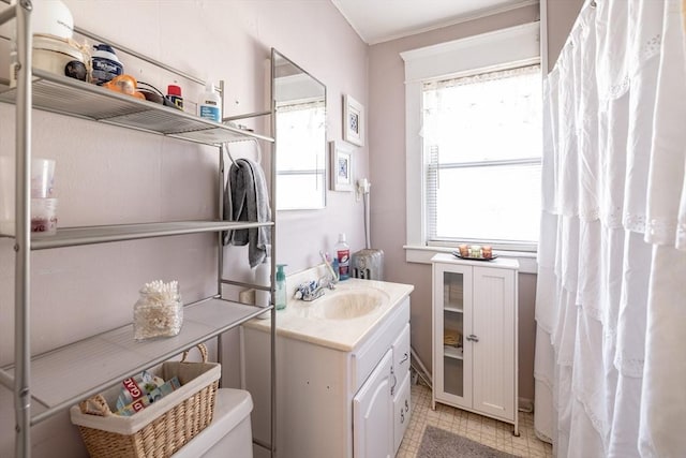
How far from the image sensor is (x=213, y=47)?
1.11 metres

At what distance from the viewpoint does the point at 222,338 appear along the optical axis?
1.14 m

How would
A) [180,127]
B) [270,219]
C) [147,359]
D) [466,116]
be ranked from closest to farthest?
[147,359]
[180,127]
[270,219]
[466,116]

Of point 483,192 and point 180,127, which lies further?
point 483,192

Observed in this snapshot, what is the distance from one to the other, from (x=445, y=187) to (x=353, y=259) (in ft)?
2.82

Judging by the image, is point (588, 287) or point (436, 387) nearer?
point (588, 287)

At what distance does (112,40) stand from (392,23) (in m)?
1.86

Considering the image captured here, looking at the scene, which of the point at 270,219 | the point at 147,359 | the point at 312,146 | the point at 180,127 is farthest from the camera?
the point at 312,146

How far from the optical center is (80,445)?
30.3 inches

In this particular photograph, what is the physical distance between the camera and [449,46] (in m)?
2.07

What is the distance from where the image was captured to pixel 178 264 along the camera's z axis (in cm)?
100

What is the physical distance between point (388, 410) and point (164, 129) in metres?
1.42

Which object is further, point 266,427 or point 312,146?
point 312,146

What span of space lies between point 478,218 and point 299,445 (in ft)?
5.71

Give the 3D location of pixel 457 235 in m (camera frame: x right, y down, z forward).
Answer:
(0.83, 0.05, 2.21)

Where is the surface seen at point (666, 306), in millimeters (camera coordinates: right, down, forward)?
(584, 140, 553)

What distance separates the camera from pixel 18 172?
0.44m

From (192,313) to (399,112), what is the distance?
1.97 meters

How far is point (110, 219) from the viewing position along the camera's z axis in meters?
0.82

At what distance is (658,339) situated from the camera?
0.56m

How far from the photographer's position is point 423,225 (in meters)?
2.24

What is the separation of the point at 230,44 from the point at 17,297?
1.11 metres

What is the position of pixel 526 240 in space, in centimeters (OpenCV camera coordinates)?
(121, 8, 201)
